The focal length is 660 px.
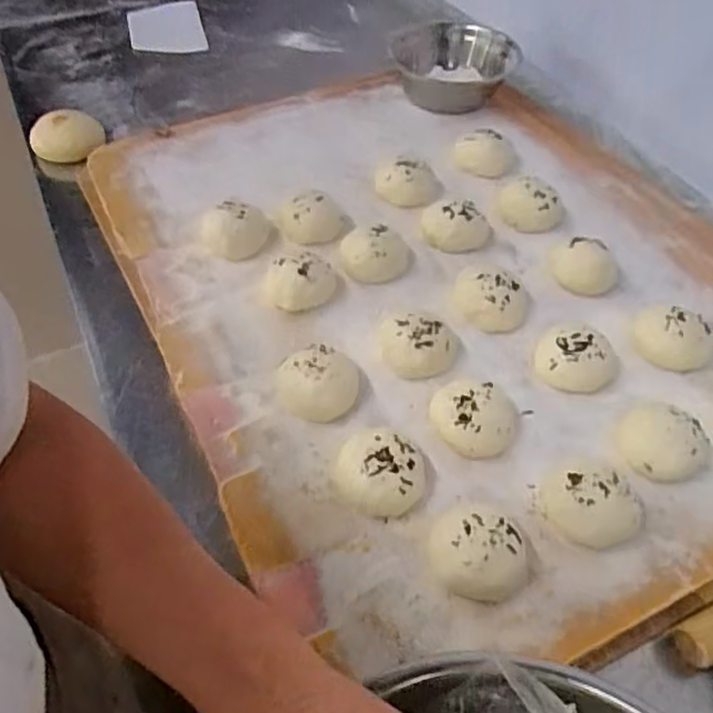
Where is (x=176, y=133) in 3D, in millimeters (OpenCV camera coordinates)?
(-254, -314, 922)

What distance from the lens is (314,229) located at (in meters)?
0.735

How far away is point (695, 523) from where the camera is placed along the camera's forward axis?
0.543 m

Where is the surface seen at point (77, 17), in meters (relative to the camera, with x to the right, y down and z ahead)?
(-0.525, -0.639, 1.233)

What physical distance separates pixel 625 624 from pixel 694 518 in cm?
11.6

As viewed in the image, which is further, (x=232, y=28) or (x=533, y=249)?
(x=232, y=28)

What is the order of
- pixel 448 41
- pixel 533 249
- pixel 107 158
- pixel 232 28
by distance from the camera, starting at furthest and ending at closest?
1. pixel 232 28
2. pixel 448 41
3. pixel 107 158
4. pixel 533 249

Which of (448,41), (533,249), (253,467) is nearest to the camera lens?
(253,467)

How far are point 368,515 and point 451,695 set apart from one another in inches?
6.94

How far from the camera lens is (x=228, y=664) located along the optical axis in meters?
0.314

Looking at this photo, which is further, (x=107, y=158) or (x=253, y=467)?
(x=107, y=158)

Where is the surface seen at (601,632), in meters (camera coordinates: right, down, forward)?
(0.182, 0.205, 0.487)

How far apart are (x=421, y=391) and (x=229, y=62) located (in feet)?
2.670

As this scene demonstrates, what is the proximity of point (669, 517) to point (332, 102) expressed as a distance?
743mm

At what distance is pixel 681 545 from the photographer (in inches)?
20.90

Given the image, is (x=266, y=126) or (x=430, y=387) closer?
(x=430, y=387)

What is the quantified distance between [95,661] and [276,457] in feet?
0.719

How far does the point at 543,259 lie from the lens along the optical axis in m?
0.731

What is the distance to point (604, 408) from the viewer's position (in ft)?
1.992

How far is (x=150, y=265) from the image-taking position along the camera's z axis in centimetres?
74.3

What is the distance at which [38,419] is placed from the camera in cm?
35.6

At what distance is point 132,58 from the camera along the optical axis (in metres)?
1.163

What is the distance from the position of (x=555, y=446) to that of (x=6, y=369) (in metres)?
0.444
